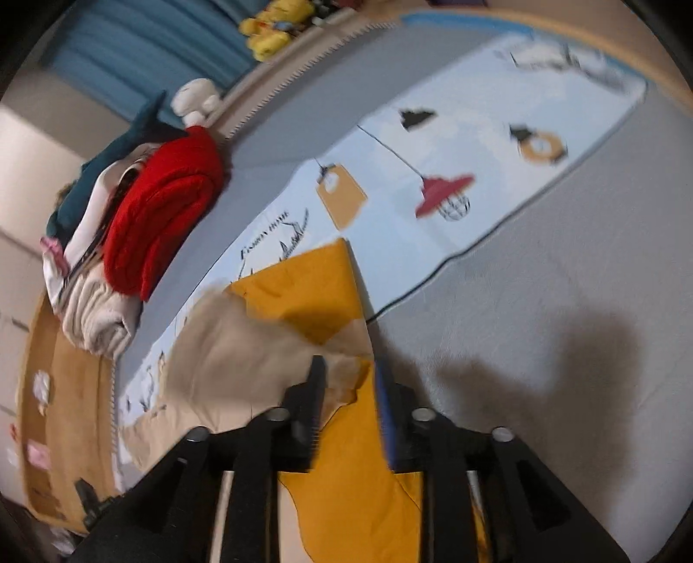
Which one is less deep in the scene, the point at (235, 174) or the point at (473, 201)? The point at (473, 201) is closer to the camera.
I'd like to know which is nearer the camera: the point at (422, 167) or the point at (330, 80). That would be the point at (422, 167).
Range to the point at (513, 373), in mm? It's about 168 mm away.
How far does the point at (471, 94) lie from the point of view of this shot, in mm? I'd say 288 mm.
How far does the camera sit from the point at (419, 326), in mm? It's 228 mm away.
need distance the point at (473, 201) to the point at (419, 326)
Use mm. Somewhere around 138 mm.
